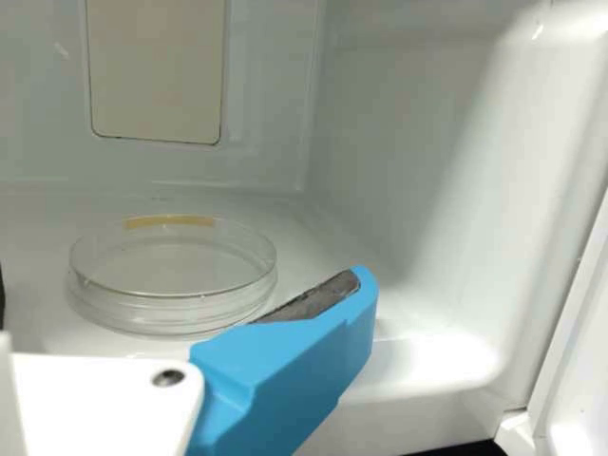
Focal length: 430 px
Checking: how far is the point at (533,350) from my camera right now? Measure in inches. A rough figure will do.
7
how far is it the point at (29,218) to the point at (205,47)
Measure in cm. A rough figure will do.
17
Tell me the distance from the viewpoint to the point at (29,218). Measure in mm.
275
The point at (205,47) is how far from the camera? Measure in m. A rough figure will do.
0.33
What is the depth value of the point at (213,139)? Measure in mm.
356
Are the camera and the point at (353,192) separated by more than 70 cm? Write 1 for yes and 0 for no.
0
